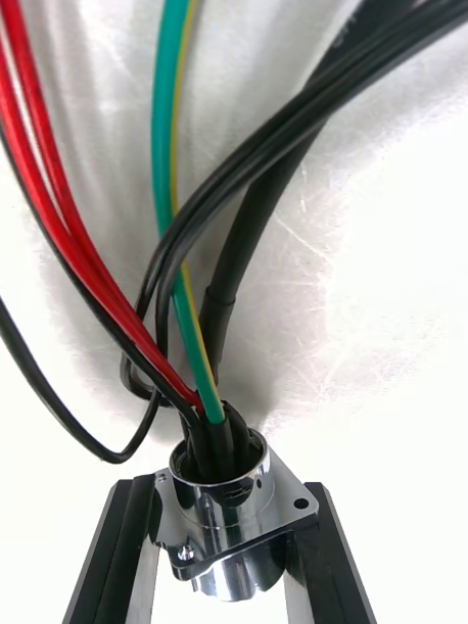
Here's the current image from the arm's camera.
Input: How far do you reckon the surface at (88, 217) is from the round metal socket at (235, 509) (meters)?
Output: 0.083 m.
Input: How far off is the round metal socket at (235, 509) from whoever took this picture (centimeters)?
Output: 9.8 cm.
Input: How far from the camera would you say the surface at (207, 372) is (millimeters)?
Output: 104 mm.
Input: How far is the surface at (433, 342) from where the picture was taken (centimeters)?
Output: 12.6 cm.
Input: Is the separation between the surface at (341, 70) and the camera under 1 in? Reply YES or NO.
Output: NO.
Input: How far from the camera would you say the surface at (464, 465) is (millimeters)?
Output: 156 mm.
